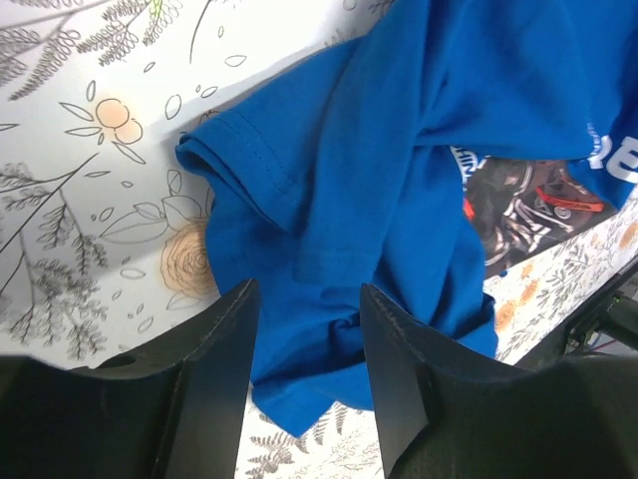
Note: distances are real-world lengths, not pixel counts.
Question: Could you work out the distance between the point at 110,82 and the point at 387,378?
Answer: Just about 0.130 metres.

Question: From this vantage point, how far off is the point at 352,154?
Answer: Around 0.160 metres.

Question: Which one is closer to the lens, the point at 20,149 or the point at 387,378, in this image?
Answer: The point at 387,378 is the nearer one.

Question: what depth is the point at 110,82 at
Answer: Around 0.133 metres.

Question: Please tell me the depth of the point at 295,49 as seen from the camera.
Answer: I'd say 0.164 metres.

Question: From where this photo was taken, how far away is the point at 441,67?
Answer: Depth: 0.160 metres.

